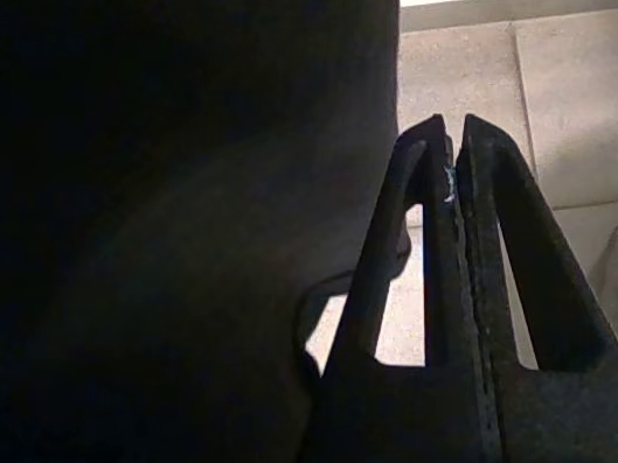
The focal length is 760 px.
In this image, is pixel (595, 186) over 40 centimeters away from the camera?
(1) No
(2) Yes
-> (2) Yes
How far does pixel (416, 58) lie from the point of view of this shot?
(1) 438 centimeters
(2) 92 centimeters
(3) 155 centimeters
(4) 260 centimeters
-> (2) 92 centimeters
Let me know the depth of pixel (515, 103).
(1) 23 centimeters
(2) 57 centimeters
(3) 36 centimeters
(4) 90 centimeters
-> (4) 90 centimeters
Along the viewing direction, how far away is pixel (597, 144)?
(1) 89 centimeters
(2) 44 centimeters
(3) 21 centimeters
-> (1) 89 centimeters
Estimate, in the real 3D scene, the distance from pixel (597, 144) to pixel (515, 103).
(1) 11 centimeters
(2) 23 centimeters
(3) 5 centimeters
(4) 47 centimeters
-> (1) 11 centimeters
